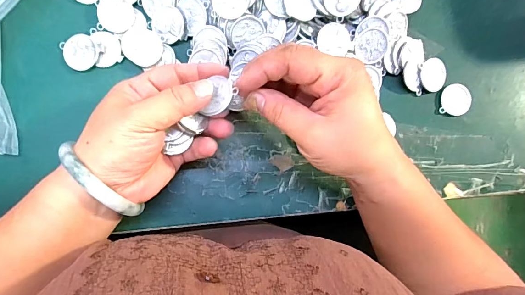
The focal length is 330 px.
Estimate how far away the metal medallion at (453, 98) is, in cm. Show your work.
Opposite edges: (438, 100), (472, 100)
True span ≈ 3.2 cm
Span in pixels = 472 - 438 = 34 px
Distance from the camera = focal length × true span / span in pixels = 330 × 3.2 / 34 = 31.1 cm
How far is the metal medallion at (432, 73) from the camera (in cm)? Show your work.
Opposite edges: (432, 57), (432, 92)
True span ≈ 3.3 cm
Span in pixels = 92 - 57 = 35 px
Distance from the camera = focal length × true span / span in pixels = 330 × 3.3 / 35 = 31.1 cm
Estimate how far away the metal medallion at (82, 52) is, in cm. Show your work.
Opposite edges: (80, 33), (80, 71)
True span ≈ 3.2 cm
Span in pixels = 71 - 33 = 38 px
Distance from the camera = focal length × true span / span in pixels = 330 × 3.2 / 38 = 27.8 cm
